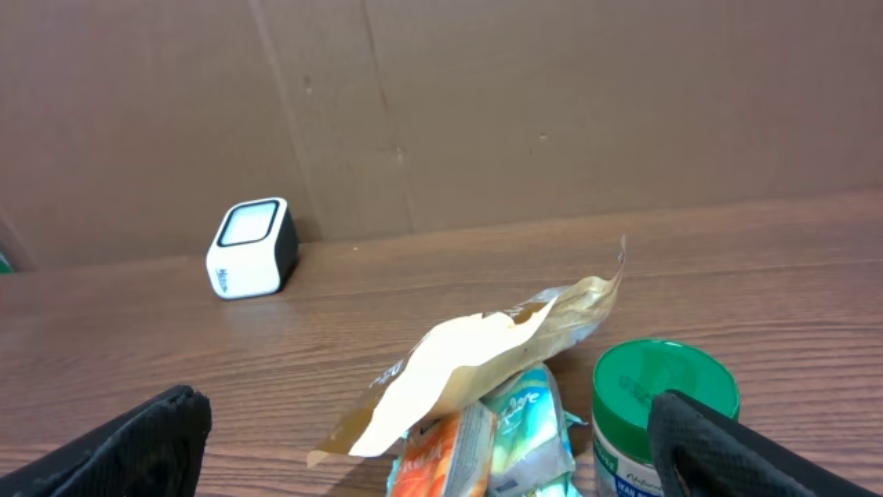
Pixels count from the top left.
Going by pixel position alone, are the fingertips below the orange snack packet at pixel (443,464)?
No.
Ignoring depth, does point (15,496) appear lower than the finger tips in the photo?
Yes.
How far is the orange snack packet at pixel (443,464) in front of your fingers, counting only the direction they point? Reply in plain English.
Looks like 7.8cm.
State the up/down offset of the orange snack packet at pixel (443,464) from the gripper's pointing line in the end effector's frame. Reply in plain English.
Move 11.0cm down.
